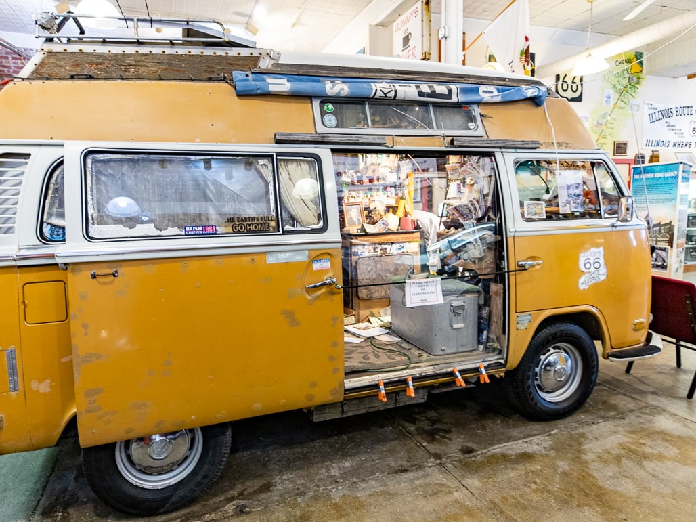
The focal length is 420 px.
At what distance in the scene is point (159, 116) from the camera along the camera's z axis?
2428 millimetres

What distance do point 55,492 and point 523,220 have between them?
13.0ft

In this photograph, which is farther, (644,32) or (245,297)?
(644,32)

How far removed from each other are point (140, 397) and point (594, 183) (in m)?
3.93

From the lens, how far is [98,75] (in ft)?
8.02

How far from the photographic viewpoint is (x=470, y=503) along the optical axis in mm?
2854

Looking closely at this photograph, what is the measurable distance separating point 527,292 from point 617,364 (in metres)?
2.88

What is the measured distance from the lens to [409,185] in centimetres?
620

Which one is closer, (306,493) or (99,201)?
(99,201)

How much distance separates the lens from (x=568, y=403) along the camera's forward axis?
3.97 meters

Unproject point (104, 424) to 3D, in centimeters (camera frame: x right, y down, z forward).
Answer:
(-137, 92, 229)

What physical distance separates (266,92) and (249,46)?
1.64 ft

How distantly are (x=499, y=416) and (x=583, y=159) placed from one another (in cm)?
239

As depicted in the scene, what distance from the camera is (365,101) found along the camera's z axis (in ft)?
9.91

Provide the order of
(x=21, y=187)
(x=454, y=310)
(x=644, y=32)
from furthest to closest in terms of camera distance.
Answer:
(x=644, y=32)
(x=454, y=310)
(x=21, y=187)

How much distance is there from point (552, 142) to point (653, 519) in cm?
271

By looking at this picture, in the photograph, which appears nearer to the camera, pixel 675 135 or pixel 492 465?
pixel 492 465

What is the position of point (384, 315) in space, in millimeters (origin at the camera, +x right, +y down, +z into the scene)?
(439, 680, 5388)

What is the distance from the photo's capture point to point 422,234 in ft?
20.1

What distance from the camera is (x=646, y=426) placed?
12.8 ft

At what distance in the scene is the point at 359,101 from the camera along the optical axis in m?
3.01

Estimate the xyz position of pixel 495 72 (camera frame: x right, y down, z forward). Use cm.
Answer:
(119, -156, 353)

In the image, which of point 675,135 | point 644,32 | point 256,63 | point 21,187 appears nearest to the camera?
point 21,187
